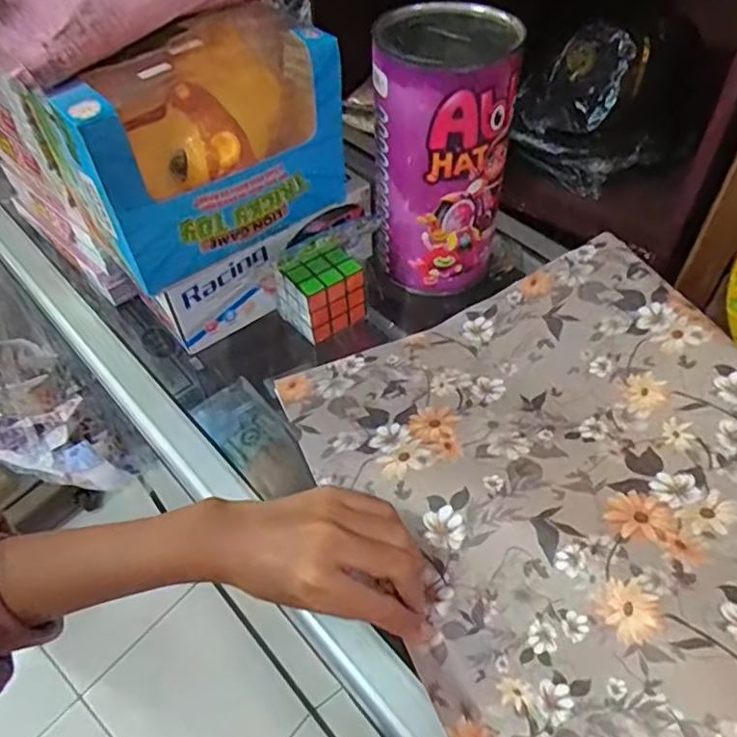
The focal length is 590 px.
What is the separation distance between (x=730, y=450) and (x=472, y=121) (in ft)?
0.88

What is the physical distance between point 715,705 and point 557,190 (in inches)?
29.19

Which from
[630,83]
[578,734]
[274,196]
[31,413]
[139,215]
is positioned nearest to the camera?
[578,734]

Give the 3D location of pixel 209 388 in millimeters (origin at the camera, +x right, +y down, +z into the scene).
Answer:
(-167, 21, 635)

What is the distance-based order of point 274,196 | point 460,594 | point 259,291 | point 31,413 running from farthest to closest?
1. point 31,413
2. point 259,291
3. point 274,196
4. point 460,594

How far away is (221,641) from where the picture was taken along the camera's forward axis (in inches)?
49.55

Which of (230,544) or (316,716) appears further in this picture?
(316,716)

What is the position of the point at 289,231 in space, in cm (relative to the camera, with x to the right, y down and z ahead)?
(-6.0, -10.6, 46.1)

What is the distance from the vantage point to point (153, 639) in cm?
125.9

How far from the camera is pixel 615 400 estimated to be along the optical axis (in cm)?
39.7

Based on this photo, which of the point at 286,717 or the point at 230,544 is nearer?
the point at 230,544

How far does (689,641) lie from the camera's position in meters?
0.27

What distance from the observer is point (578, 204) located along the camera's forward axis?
86.6 cm

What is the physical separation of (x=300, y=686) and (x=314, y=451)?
1006 millimetres

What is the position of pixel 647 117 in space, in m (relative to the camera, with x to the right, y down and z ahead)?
(0.385, -0.346, 0.802)

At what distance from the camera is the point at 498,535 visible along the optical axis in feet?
1.10

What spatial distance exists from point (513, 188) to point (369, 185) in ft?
1.33

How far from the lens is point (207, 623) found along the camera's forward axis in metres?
1.27

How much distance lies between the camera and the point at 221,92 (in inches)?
15.52

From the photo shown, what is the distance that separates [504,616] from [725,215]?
56.5 cm

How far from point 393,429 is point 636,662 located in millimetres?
195

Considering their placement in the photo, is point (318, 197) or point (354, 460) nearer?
point (354, 460)

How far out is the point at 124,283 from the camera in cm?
50.0
